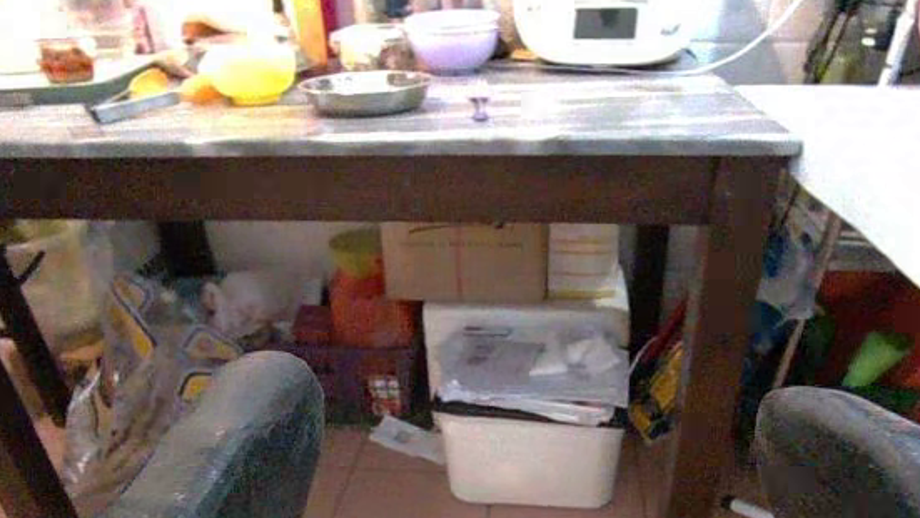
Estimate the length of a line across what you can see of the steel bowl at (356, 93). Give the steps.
Physical size ≈ 13.5 cm
Edge pixels: (304, 93), (426, 93)
Size in pixels = 426 - 304 = 122 px
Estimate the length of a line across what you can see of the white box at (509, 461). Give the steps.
Physical size ≈ 28.2 cm
Edge pixels: (446, 457), (616, 470)
Size in pixels = sqrt((616 - 446)^2 + (470 - 457)^2) = 170 px
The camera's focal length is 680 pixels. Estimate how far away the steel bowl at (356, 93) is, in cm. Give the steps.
Distance from the camera = focal length * physical size / size in pixels = 680 * 13.5 / 122 = 75.2 cm
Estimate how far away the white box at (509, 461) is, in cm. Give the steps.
Distance from the camera = focal length * physical size / size in pixels = 680 * 28.2 / 170 = 112.8 cm
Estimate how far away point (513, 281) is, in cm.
123.1
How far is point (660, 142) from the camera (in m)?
0.641
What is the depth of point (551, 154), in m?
0.661
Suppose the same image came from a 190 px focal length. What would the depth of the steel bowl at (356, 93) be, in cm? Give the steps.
Distance from the camera = focal length * physical size / size in pixels = 190 * 13.5 / 122 = 21.0 cm
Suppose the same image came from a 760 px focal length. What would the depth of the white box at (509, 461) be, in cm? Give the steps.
Distance from the camera = focal length * physical size / size in pixels = 760 * 28.2 / 170 = 126.1 cm
